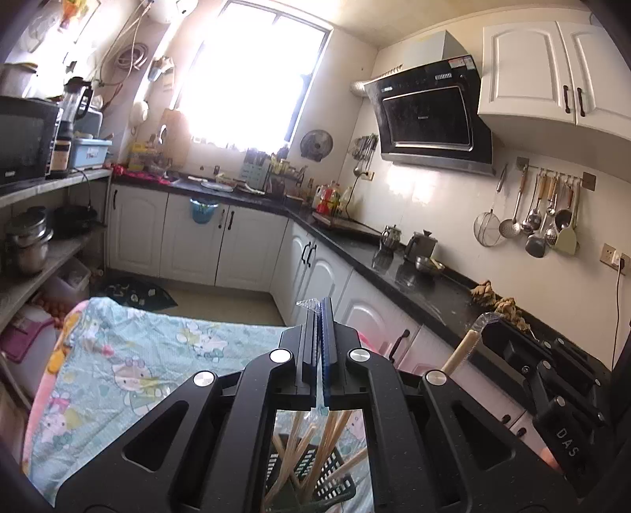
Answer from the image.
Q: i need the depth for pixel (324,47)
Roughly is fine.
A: 1.8 metres.
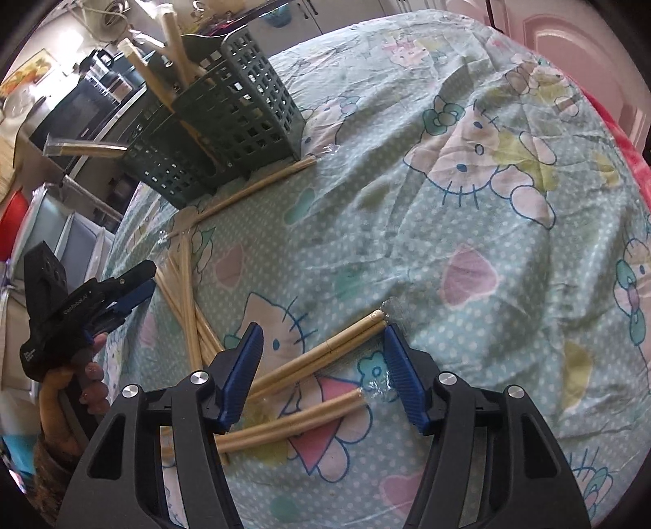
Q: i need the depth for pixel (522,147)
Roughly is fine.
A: 0.1 metres.
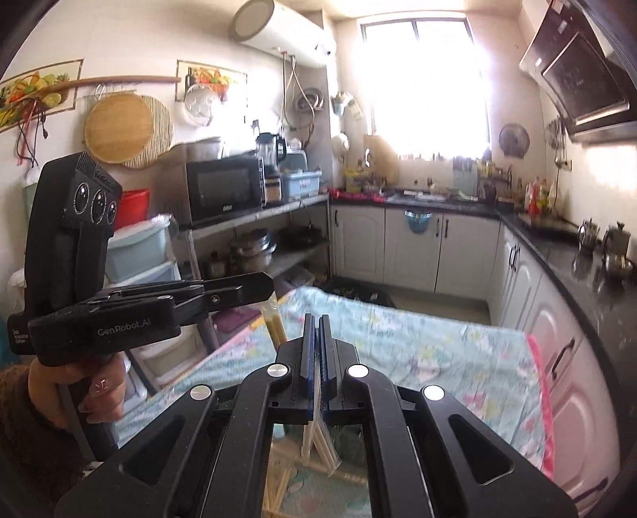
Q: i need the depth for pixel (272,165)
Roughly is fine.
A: 1.3 metres.
